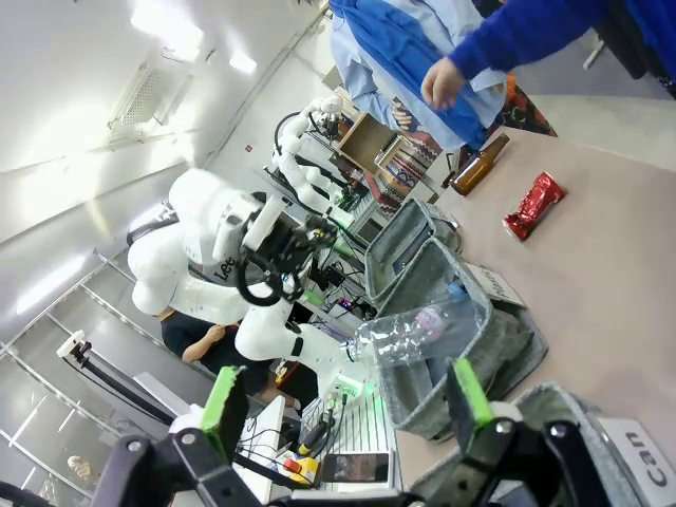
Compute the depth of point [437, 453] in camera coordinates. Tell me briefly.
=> From the lens, point [437, 453] is about 0.495 m away.
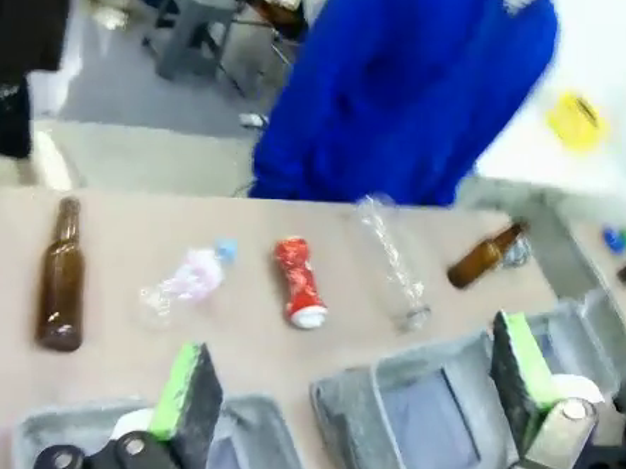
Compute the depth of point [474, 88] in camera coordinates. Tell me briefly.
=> From the lens, point [474, 88] is about 0.871 m away.
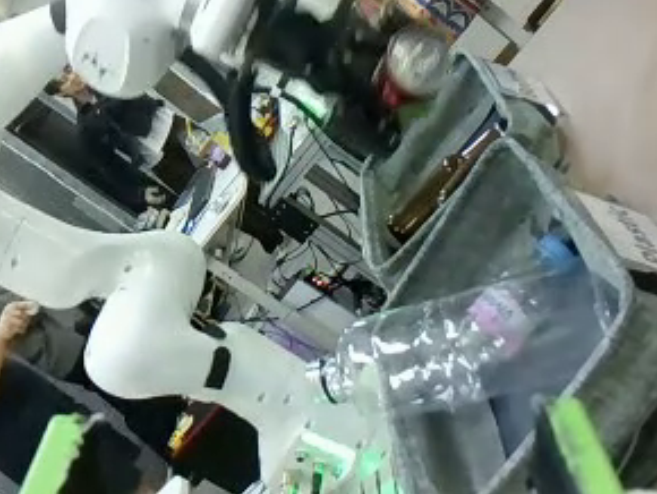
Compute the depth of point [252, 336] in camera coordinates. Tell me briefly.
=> From the lens, point [252, 336] is about 1.122 m away.
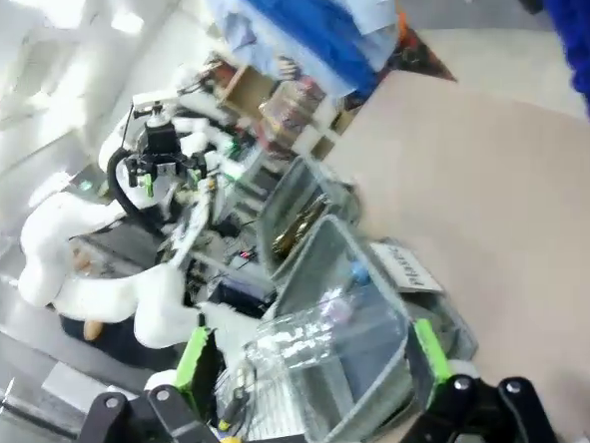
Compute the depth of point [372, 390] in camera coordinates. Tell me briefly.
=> From the lens, point [372, 390] is about 0.346 m away.
